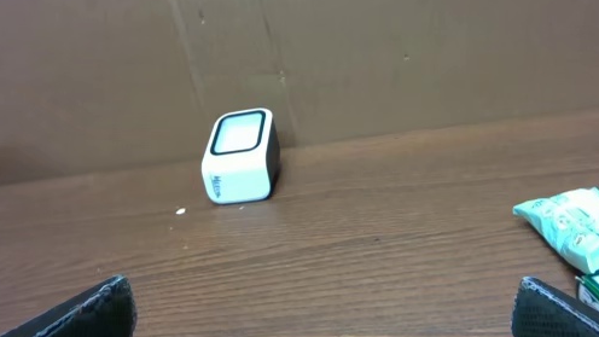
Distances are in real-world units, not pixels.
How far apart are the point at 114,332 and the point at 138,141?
2.234ft

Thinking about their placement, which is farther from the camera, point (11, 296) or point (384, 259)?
point (11, 296)

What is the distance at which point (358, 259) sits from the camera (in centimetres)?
38.1

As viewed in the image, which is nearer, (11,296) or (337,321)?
(337,321)

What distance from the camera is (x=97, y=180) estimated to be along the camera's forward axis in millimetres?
729

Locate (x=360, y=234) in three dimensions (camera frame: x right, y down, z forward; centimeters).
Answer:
(6.5, 7.0, 41.3)

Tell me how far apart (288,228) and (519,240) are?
238 millimetres

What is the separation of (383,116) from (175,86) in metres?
0.343

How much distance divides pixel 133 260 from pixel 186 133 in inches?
10.96

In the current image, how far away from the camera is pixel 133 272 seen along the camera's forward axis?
449mm

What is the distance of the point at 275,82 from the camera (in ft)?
2.024

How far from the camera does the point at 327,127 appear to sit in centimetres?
63.4

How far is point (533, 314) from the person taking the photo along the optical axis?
85mm

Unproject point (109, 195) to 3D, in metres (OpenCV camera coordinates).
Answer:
(-0.308, 0.043, 0.654)

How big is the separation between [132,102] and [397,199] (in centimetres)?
48.6

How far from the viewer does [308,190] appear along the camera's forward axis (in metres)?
0.522

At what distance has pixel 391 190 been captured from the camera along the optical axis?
47.4cm

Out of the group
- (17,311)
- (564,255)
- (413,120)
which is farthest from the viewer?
(413,120)

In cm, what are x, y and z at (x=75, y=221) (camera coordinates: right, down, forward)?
(-32.9, 7.8, 59.5)

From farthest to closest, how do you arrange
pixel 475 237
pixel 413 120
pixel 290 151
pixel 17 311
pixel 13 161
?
pixel 13 161 > pixel 290 151 > pixel 413 120 > pixel 17 311 > pixel 475 237

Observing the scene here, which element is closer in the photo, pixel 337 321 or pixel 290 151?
pixel 337 321

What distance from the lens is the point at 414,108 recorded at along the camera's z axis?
1.939 ft

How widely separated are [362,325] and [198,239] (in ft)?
0.783
